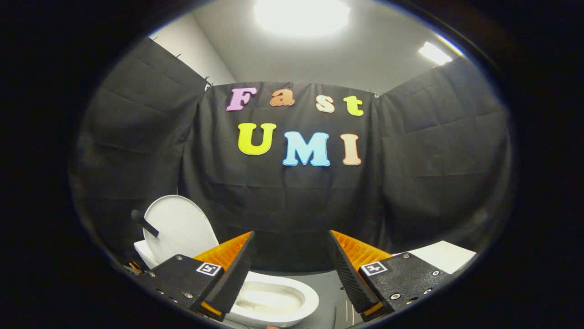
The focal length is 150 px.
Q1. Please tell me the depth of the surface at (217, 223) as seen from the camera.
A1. ~105.3cm

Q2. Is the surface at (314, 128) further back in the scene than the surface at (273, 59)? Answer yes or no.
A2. No

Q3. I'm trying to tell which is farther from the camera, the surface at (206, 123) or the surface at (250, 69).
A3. The surface at (250, 69)

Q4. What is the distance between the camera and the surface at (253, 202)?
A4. ~110.9cm

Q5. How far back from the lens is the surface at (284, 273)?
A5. ~102.8cm

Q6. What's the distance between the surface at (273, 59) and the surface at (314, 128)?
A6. ~241.3cm

